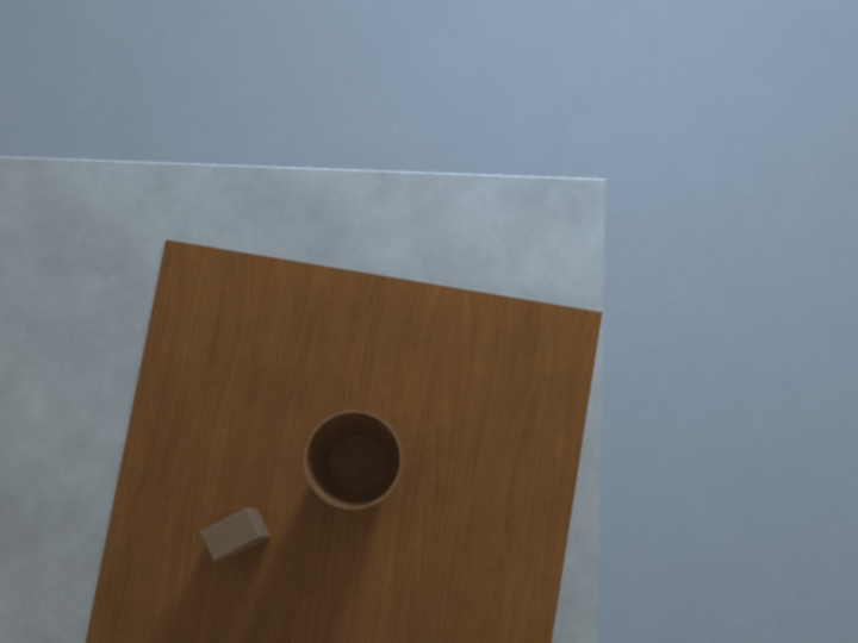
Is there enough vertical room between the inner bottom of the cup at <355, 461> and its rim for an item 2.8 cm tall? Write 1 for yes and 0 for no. 1
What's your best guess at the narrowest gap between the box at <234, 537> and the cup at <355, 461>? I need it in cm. 4.3
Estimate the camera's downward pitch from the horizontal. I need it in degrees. 82
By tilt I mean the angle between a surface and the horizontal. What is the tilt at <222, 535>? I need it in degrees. 0
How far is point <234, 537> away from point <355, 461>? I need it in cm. 10.7
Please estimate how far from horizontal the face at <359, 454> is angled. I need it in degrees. 0
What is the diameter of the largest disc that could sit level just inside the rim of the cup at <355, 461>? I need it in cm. 6.0
